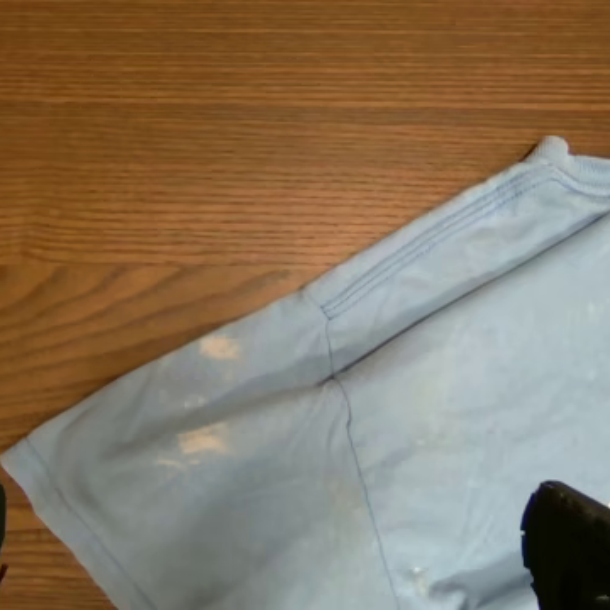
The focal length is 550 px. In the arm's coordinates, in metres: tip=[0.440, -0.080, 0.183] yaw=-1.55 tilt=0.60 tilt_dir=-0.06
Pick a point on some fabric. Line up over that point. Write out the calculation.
Fabric: at (558, 338)
Spot straight below the gripper: (246, 424)
Offset right in the image ≈ 0.165 m
Offset up in the image ≈ 0.046 m
Image right, in the arm's axes = (cos(yaw), sin(yaw)) = (cos(-1.55), sin(-1.55)) = (0.021, -1.000)
Image up, in the arm's axes = (-sin(yaw), cos(yaw)) = (1.000, 0.021)
Move = offset right · image right + offset up · image up = 0.165 · (0.021, -1.000) + 0.046 · (1.000, 0.021) = (0.049, -0.164) m
New position = tip + move = (0.440, -0.080) + (0.049, -0.164) = (0.489, -0.244) m
Distance to move = √(0.049² + (-0.164)²) = 0.171 m
Lined up already (within 0.02 m)? 0.171 ≥ 0.02, so no
